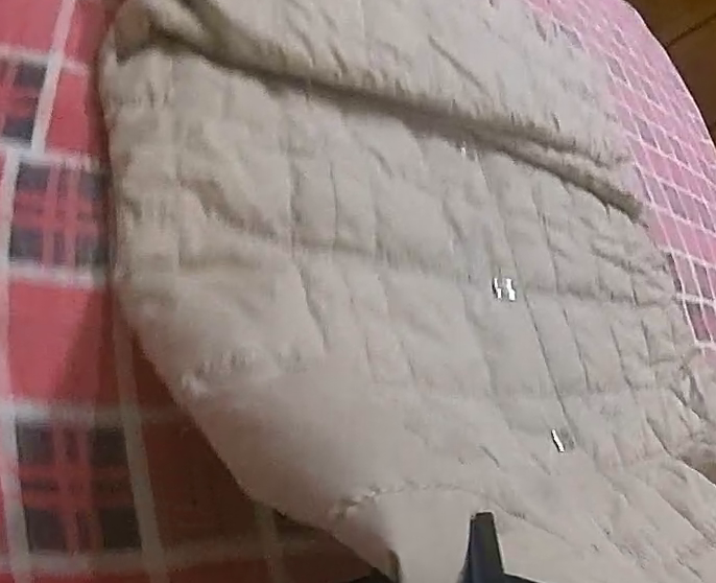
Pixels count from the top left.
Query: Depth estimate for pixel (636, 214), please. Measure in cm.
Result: About 48.9 cm
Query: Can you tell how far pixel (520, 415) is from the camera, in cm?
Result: About 29.4 cm
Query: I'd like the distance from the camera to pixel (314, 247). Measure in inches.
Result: About 10.1 in
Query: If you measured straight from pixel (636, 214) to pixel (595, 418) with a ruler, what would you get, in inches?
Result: About 9.0 in
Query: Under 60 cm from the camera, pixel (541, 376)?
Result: Yes
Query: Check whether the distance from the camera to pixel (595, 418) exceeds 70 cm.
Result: No
